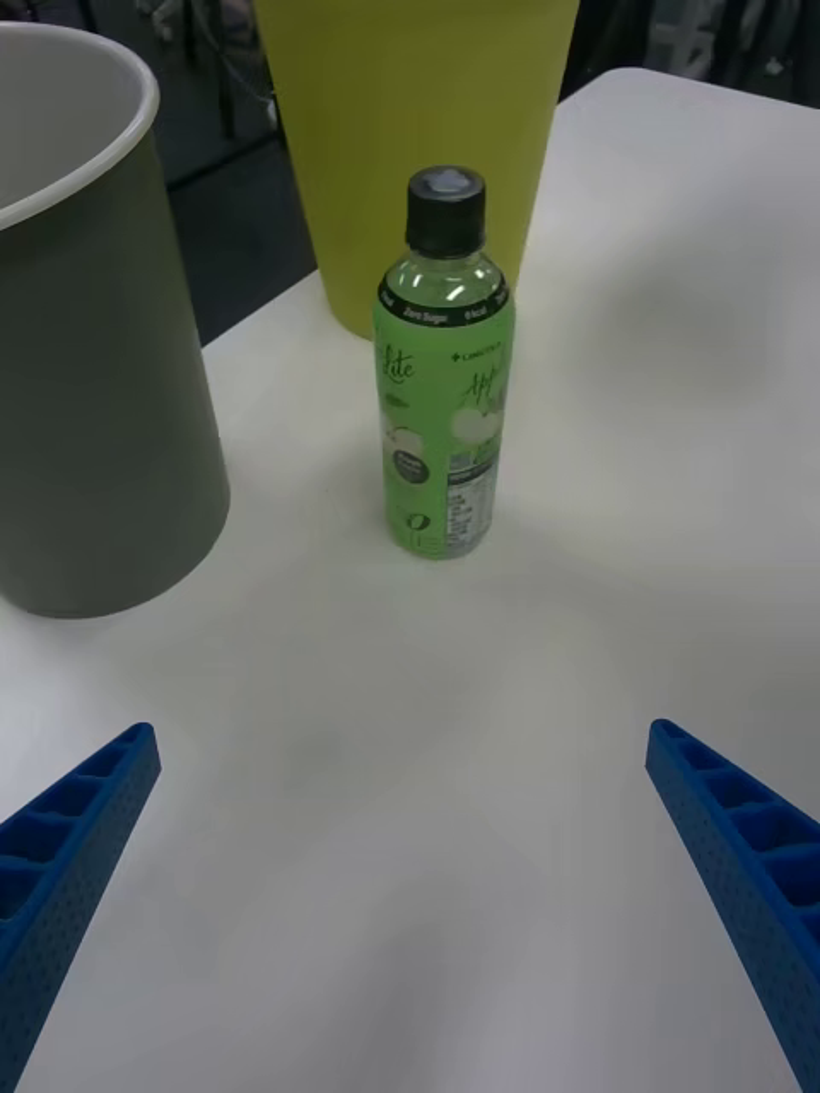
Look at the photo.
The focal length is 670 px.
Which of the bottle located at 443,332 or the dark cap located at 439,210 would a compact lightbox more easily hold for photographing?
the dark cap
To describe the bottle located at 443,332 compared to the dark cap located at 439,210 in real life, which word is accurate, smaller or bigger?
bigger
